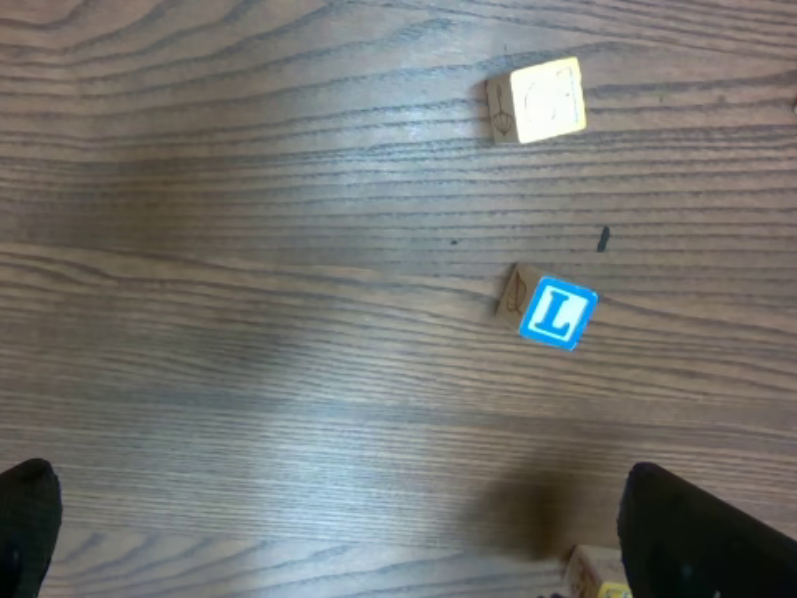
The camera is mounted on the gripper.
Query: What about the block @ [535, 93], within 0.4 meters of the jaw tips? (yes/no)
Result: Yes.
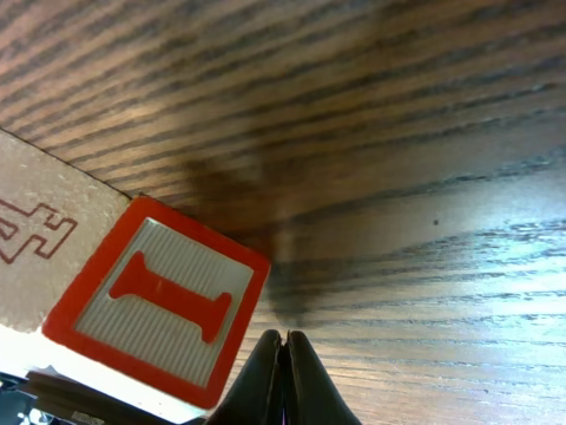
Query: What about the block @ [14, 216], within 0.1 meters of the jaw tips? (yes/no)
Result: Yes.
